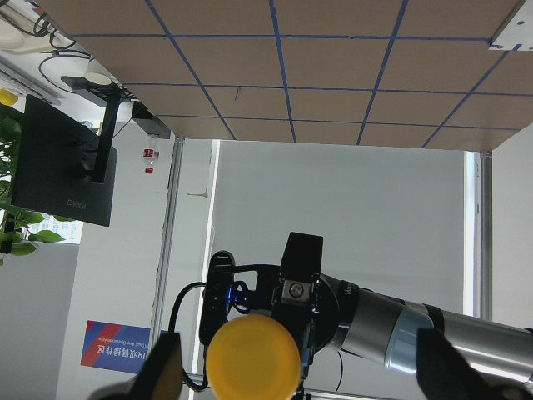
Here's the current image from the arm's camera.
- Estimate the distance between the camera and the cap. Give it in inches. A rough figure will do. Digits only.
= 6
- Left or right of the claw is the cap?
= left
